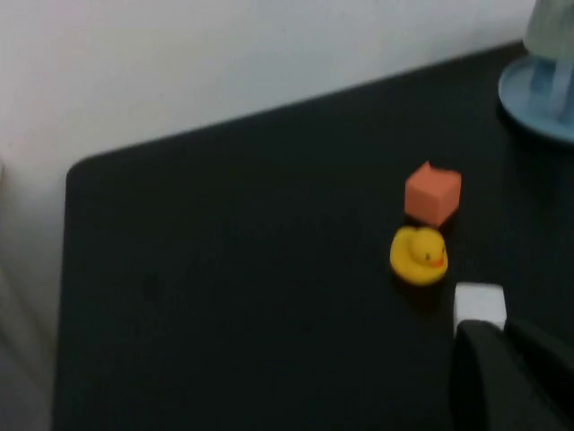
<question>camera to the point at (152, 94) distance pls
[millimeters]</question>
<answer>651 mm</answer>
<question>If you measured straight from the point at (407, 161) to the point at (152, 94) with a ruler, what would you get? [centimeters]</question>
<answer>30.8 cm</answer>
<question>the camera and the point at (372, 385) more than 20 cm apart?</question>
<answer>Yes</answer>
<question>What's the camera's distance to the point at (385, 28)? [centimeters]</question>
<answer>67.5 cm</answer>
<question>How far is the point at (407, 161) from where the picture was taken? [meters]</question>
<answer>0.593 m</answer>
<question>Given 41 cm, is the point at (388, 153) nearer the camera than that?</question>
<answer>No</answer>
